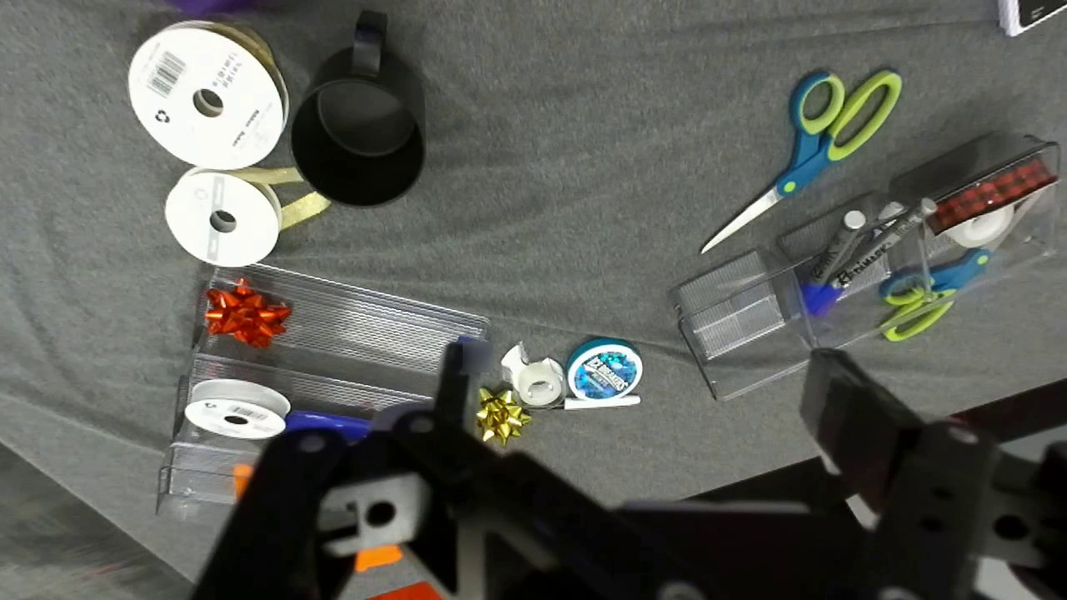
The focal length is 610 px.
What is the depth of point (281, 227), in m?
0.510
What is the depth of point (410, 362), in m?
0.606
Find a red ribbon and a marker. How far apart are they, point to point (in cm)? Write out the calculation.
Red ribbon: at (247, 313), depth ≈ 52.5 cm
Marker: at (876, 251), depth ≈ 53.8 cm
Difference in the image plane ≈ 54.9 cm
Depth difference = 53.8 − 52.5 = 1.3 cm
Total distance = √(difference in the image plane² + depth difference²) = √(54.9² + 1.3²) = 54.9 cm
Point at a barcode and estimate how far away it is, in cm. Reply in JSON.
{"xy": [167, 73], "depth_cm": 41.8}
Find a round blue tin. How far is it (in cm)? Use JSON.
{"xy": [604, 371], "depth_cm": 61.7}
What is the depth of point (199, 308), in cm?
54.6
